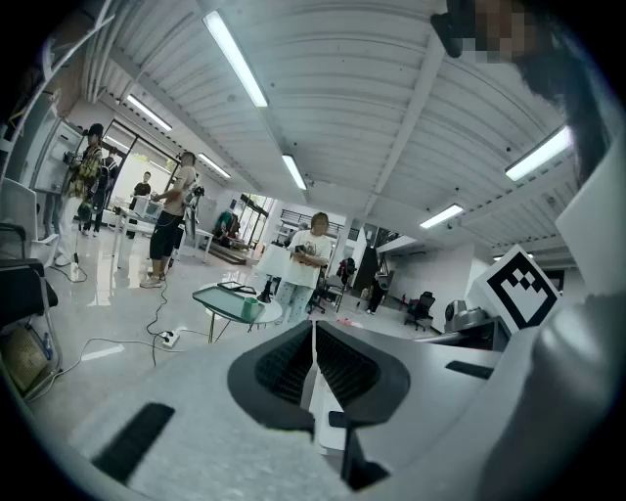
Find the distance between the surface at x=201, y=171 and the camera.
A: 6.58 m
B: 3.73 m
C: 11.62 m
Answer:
B: 3.73 m
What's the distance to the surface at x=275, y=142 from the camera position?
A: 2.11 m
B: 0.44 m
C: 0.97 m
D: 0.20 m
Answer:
A: 2.11 m
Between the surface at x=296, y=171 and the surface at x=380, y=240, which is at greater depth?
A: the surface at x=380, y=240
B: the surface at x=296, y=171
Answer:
A: the surface at x=380, y=240
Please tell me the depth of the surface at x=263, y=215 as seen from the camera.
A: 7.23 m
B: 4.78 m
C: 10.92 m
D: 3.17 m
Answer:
B: 4.78 m
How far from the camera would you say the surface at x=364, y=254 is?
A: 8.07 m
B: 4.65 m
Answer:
B: 4.65 m
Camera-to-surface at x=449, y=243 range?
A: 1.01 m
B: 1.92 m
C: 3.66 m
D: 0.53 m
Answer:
C: 3.66 m
